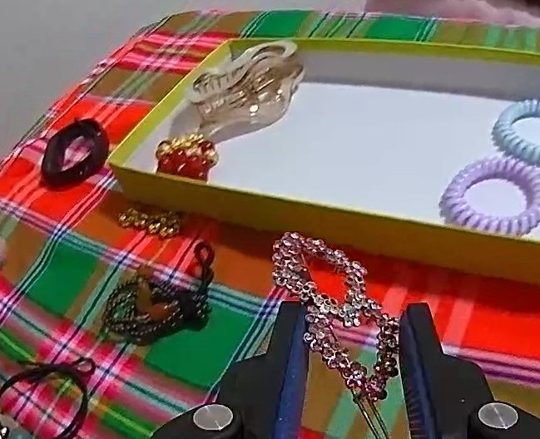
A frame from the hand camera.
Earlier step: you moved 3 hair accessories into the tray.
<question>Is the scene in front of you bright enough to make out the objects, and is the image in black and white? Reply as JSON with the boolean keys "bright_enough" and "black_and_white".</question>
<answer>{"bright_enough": true, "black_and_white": false}</answer>
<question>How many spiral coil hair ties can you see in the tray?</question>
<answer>There are two spiral coil hair ties in the tray.</answer>
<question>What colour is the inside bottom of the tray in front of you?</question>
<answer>The inside bottom of the tray is white.</answer>
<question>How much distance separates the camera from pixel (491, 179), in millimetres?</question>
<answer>Around 254 millimeters</answer>
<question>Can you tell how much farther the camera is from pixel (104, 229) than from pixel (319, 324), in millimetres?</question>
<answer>Around 189 millimeters</answer>
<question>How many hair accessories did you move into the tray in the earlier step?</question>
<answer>3 hair accessories</answer>
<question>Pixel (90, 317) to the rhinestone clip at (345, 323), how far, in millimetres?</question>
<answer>Around 180 millimeters</answer>
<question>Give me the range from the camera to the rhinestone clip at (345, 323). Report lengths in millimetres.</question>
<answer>Around 138 millimeters</answer>
